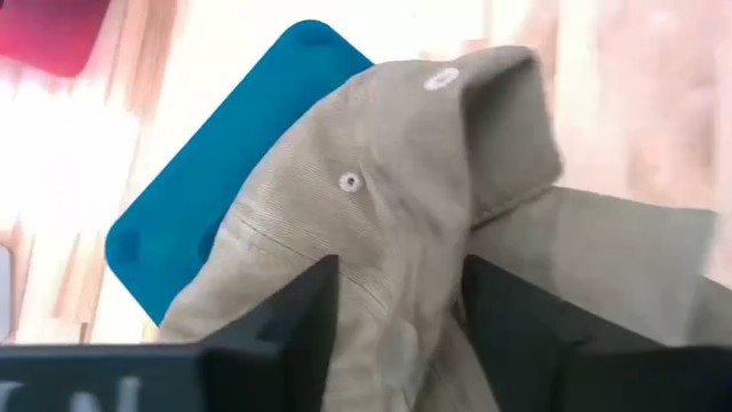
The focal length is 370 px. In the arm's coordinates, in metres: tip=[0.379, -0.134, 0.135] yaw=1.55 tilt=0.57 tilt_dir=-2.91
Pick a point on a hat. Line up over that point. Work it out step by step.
Hat: pixel (399, 196)
Going straight down, the gripper lands at: (406, 274)
Offset right in the picture ≈ -0.002 m
Offset up in the picture ≈ 0.026 m
Picture right, in the arm's axes = (cos(yaw), sin(yaw)) = (cos(1.55), sin(1.55)) = (0.021, 1.000)
Picture up, in the arm's axes = (-sin(yaw), cos(yaw)) = (-1.000, 0.021)
Move = offset right × picture right + offset up × picture up = -0.002 × (0.021, 1.000) + 0.026 × (-1.000, 0.021) = (-0.026, -0.001) m
Goal = tip + move = (0.379, -0.134) + (-0.026, -0.001) = (0.353, -0.135) m
Distance to move = √((-0.026)² + (-0.001)²) = 0.026 m
Already lined up (within 0.02 m)? 0.026 ≥ 0.02, so no
